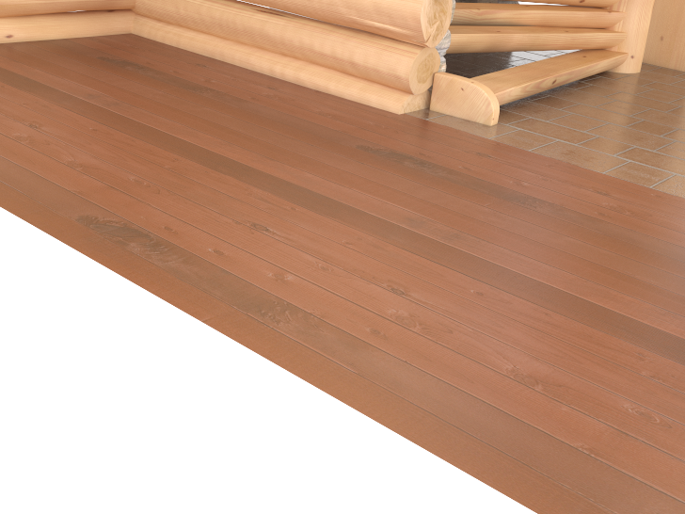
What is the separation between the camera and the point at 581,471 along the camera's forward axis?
2.40 metres

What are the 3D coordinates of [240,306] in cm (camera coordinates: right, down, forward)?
(-38, 18, 311)

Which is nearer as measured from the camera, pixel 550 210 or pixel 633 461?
pixel 633 461

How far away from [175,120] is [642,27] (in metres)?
5.06

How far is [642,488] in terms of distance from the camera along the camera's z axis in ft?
7.73

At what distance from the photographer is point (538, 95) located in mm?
6895

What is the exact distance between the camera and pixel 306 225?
3887 millimetres

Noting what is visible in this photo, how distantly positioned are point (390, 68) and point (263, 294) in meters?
3.10

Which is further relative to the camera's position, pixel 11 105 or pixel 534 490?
pixel 11 105

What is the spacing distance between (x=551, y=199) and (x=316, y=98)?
219 cm

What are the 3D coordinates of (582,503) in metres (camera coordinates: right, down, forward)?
(0.66, 0.68, 2.27)

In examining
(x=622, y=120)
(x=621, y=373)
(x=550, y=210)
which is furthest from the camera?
(x=622, y=120)

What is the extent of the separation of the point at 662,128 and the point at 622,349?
3.72 m

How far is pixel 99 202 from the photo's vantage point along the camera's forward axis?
12.8ft

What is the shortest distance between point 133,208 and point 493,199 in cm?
188

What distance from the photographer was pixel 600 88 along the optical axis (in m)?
7.39

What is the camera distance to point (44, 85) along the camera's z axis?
5.69m

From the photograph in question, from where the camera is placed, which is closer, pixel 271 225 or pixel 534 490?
pixel 534 490

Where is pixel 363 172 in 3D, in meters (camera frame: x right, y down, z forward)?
(0.12, -0.47, 4.66)

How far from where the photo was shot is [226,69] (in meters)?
6.66

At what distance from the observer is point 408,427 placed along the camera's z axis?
2.52 meters

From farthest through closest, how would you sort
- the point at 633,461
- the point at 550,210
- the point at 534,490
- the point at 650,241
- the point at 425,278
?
the point at 550,210 > the point at 650,241 > the point at 425,278 > the point at 633,461 > the point at 534,490

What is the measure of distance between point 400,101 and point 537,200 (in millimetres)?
1733
